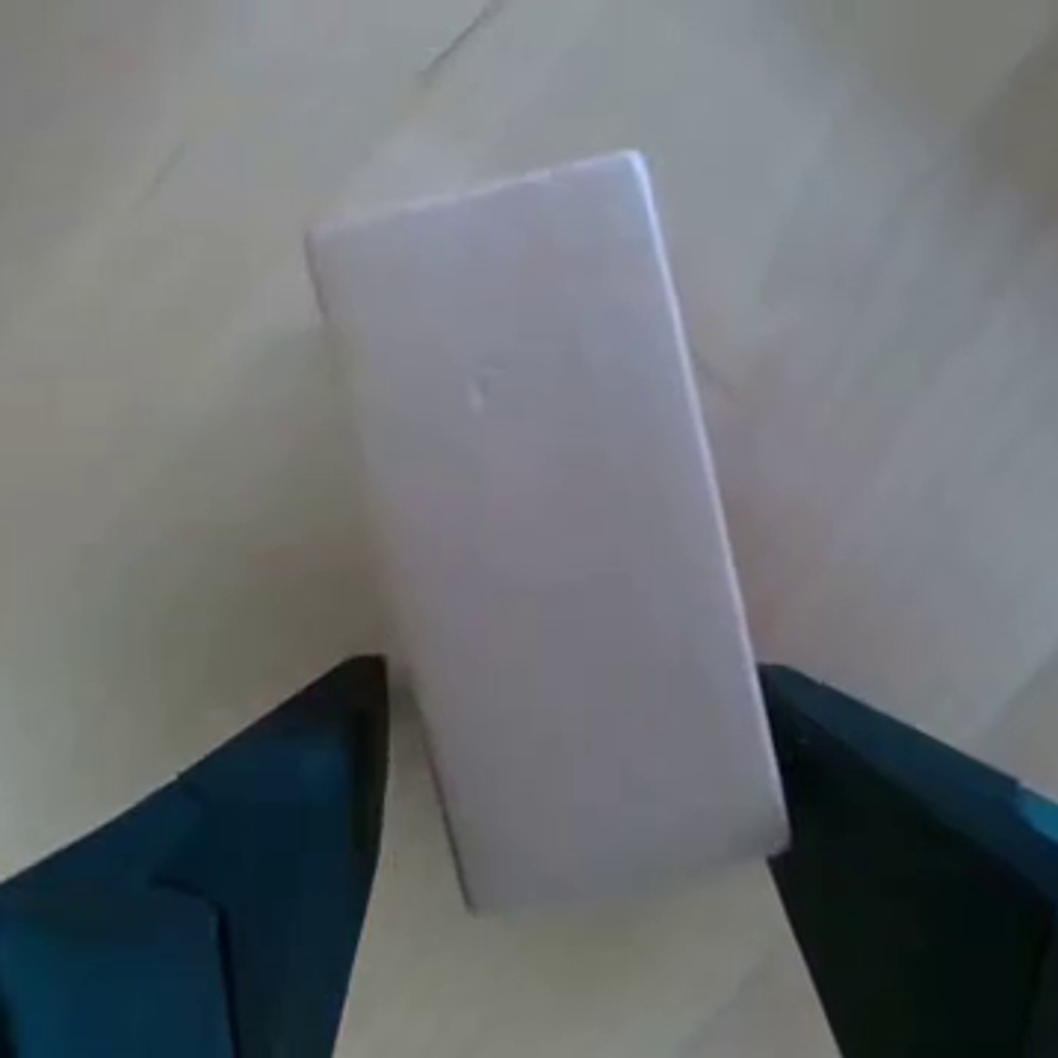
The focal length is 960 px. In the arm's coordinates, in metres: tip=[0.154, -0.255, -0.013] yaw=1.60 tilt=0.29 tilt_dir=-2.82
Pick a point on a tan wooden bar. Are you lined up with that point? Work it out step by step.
Tan wooden bar: at (551, 533)
Going straight down, the gripper lands at: (582, 697)
Offset right in the image ≈ -0.003 m
Offset up in the image ≈ 0.021 m
Image right, in the arm's axes = (cos(yaw), sin(yaw)) = (cos(1.60), sin(1.60)) = (-0.029, 1.000)
Image up, in the arm's axes = (-sin(yaw), cos(yaw)) = (-1.000, -0.029)
Move = offset right × image right + offset up × image up = -0.003 × (-0.029, 1.000) + 0.021 × (-1.000, -0.029) = (-0.021, -0.004) m
New position = tip + move = (0.154, -0.255) + (-0.021, -0.004) = (0.133, -0.259) m
Length of the move = √((-0.021)² + (-0.004)²) = 0.021 m
Lined up (within 0.02 m)? 0.021 ≥ 0.02, so no
